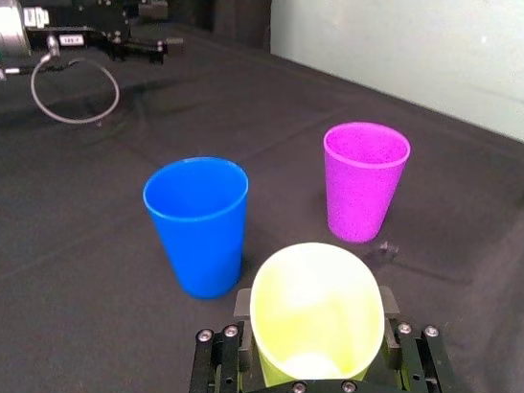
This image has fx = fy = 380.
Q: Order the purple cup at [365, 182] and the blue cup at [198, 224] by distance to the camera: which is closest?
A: The blue cup sits closer.
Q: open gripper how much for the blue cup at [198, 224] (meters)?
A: It's about 0.057 meters across.
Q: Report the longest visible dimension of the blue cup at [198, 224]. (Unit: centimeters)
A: It comes to about 9.4 centimeters.
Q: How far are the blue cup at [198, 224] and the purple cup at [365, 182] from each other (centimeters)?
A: roughly 11.9 centimeters
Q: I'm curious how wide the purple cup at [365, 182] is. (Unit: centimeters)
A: 5.4 centimeters or so.
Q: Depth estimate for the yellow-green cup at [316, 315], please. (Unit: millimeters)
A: The camera is 183 millimeters from the yellow-green cup at [316, 315].
